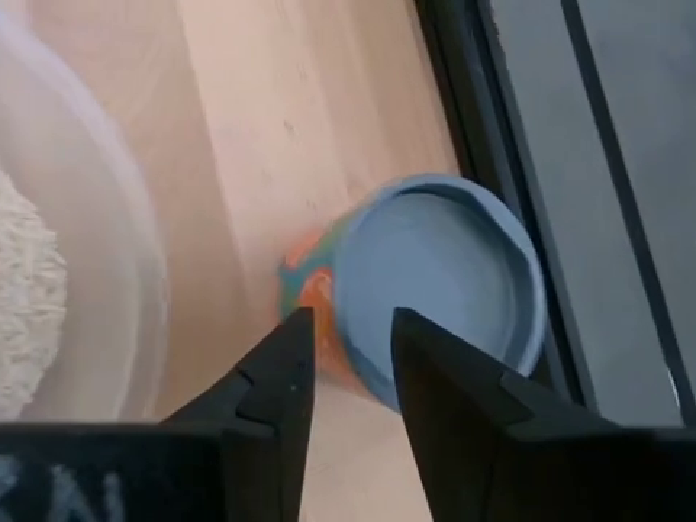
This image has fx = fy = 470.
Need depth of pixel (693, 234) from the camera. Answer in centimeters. 121 cm
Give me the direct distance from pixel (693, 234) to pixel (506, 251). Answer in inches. 52 in
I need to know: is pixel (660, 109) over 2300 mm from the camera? No
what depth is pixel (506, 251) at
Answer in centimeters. 14 cm
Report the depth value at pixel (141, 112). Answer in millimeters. 152 mm
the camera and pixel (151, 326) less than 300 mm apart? Yes
